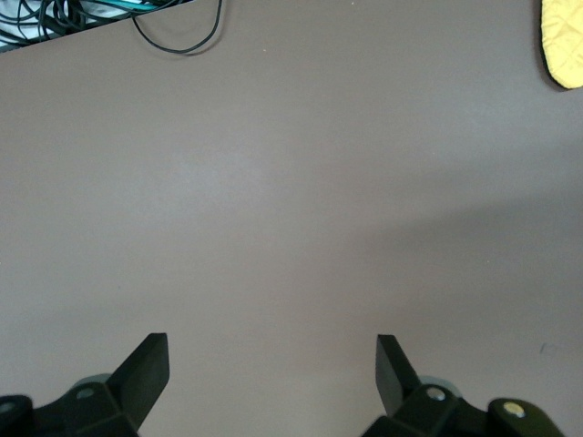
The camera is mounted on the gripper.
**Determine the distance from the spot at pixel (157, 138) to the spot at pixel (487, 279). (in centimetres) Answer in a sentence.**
The straight-line distance between the spot at pixel (157, 138) and the spot at pixel (487, 279) is 60.9 centimetres.

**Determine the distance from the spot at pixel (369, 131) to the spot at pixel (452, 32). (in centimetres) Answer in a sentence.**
The straight-line distance between the spot at pixel (369, 131) and the spot at pixel (452, 32) is 19.6 centimetres.

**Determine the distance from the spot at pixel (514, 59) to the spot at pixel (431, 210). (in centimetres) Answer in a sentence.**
The straight-line distance between the spot at pixel (514, 59) and the spot at pixel (431, 210) is 26.4 centimetres.

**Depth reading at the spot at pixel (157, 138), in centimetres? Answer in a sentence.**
Looking through the camera, the spot at pixel (157, 138) is about 60.3 centimetres away.

